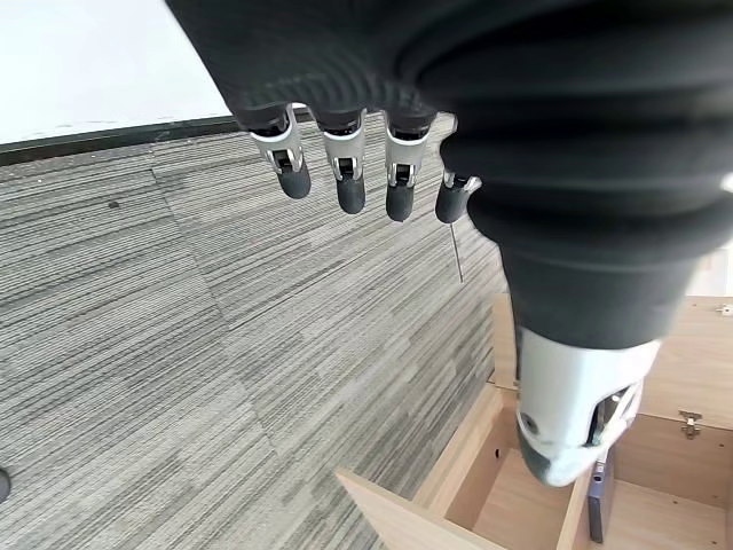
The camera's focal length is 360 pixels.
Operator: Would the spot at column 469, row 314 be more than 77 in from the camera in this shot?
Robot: Nope.
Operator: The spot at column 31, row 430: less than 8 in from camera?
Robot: Nope.
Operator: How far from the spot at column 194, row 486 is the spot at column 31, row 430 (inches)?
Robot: 10.1 in.
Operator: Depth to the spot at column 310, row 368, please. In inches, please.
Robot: 31.2 in.
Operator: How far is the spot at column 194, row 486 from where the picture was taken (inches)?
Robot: 24.3 in.
